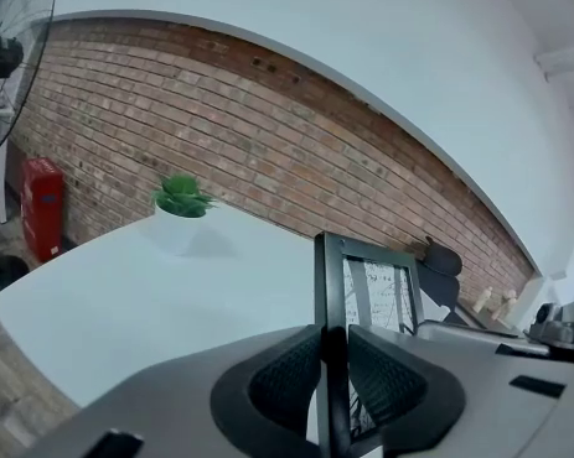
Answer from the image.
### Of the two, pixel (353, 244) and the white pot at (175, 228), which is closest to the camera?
pixel (353, 244)

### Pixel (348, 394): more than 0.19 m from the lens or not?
no

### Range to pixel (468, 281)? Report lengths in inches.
38.5 in

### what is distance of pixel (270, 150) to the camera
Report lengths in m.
0.796 m

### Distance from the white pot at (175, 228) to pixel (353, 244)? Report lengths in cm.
36.5 cm

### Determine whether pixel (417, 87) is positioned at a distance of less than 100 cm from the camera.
yes

